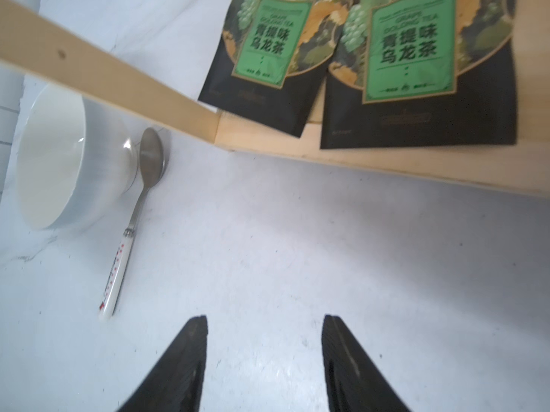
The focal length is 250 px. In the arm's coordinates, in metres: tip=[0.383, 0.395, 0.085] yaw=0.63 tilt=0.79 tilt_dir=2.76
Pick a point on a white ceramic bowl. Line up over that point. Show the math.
White ceramic bowl: at (57, 157)
Spot straight below the gripper: (319, 294)
Gap right in the image ≈ -0.232 m
Gap up in the image ≈ 0.100 m
Image right, in the arm's axes = (cos(yaw), sin(yaw)) = (cos(0.63), sin(0.63)) = (0.808, 0.589)
Image up, in the arm's axes = (-sin(yaw), cos(yaw)) = (-0.589, 0.808)
Move = gap right × image right + gap up × image up = -0.232 × (0.808, 0.589) + 0.100 × (-0.589, 0.808) = (-0.246, -0.056) m
Target = tip + move = (0.383, 0.395) + (-0.246, -0.056) = (0.137, 0.339) m
Distance to move = √((-0.246)² + (-0.056)²) = 0.252 m
Lined up before moving (within 0.02 m)? 0.252 ≥ 0.02, so no
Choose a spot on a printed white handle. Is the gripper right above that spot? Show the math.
Printed white handle: at (116, 276)
Spot straight below the gripper: (319, 294)
Gap right in the image ≈ -0.190 m
Gap up in the image ≈ -0.003 m
Image right, in the arm's axes = (cos(yaw), sin(yaw)) = (cos(0.63), sin(0.63)) = (0.808, 0.589)
Image up, in the arm's axes = (-sin(yaw), cos(yaw)) = (-0.589, 0.808)
Move = gap right × image right + gap up × image up = -0.190 × (0.808, 0.589) + (-0.003) × (-0.589, 0.808) = (-0.152, -0.114) m
Target = tip + move = (0.383, 0.395) + (-0.152, -0.114) = (0.231, 0.281) m
Distance to move = √((-0.152)² + (-0.114)²) = 0.190 m
Lined up (within 0.02 m)? 0.190 ≥ 0.02, so no
